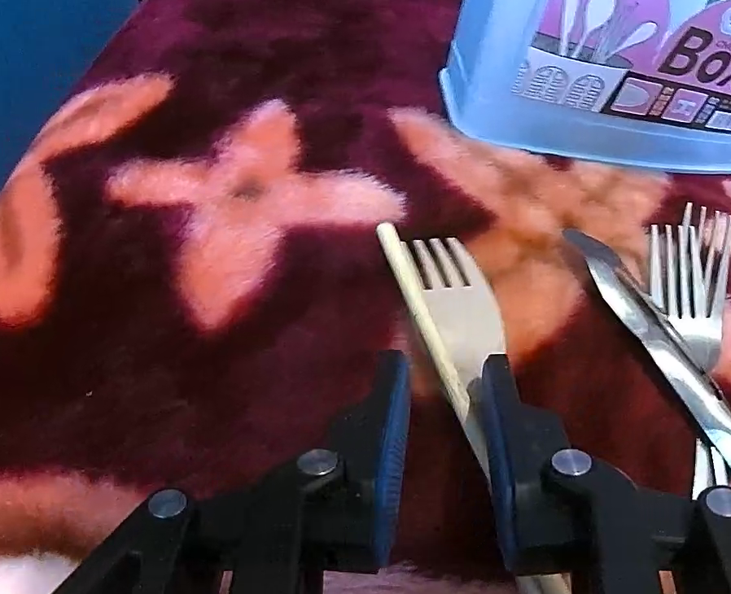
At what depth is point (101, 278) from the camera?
137 millimetres

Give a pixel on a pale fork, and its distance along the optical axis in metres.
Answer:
[461, 305], 0.144 metres

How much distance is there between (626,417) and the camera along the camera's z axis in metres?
0.13

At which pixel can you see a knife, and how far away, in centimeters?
(650,325), 14.3 centimeters

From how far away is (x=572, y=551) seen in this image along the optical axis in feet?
0.21

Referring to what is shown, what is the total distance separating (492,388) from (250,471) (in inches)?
2.45

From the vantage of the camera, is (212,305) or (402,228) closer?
(212,305)

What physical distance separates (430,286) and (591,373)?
5.6cm

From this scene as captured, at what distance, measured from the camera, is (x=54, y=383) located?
4.61 inches

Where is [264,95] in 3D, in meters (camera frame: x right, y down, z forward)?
(-0.045, -0.084, 0.199)

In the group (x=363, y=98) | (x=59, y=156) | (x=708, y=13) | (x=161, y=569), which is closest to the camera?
(x=161, y=569)

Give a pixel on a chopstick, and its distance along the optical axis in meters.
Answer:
(423, 318), 0.141 meters

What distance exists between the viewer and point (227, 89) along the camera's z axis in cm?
19.9

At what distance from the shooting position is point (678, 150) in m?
0.20

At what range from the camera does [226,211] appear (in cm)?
16.0

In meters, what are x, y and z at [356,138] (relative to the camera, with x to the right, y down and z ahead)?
(-0.004, -0.061, 0.189)

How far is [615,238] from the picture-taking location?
0.566 feet

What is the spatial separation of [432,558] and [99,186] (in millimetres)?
157

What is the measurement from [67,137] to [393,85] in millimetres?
147
